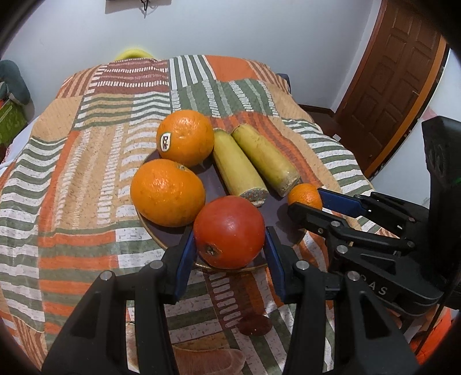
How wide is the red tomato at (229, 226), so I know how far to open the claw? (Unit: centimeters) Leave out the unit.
4.3
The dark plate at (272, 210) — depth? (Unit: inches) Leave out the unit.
7.6
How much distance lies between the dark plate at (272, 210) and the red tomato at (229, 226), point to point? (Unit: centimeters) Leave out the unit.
10.6
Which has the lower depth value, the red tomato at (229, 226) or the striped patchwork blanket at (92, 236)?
red tomato
